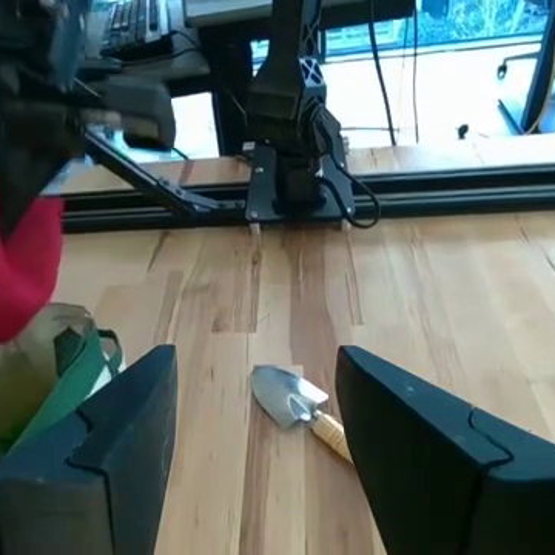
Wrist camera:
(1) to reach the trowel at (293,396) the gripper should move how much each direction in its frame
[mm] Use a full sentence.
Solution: Relative to the jaws and in their own frame, the trowel at (293,396) is 51 millimeters to the right, 178 millimeters down and 252 millimeters forward.
